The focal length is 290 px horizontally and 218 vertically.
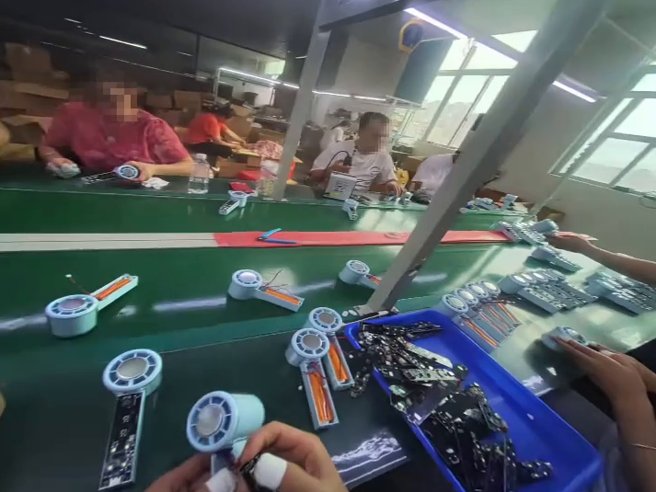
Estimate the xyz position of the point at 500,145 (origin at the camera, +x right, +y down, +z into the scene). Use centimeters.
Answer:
(23.3, -18.2, 39.2)

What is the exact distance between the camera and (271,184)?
111.0 cm

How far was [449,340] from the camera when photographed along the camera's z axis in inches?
24.45

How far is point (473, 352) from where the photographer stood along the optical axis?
606 mm

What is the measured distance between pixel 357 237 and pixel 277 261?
0.305 meters

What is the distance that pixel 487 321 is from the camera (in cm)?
68.5

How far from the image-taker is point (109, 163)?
1.000 m

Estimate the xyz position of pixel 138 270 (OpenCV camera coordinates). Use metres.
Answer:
(-0.423, 0.072, 0.629)

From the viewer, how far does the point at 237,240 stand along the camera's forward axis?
767 millimetres

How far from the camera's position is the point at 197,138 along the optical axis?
9.114ft

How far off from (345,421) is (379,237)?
2.338 feet

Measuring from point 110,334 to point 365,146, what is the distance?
4.976 feet

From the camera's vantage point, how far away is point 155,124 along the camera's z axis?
0.975m

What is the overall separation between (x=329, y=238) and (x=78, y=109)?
1048mm

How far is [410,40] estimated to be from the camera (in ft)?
3.377

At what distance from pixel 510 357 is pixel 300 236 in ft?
2.051

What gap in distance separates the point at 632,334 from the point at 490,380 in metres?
0.791

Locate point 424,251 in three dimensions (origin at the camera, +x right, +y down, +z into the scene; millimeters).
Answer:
(168, 11, 526)
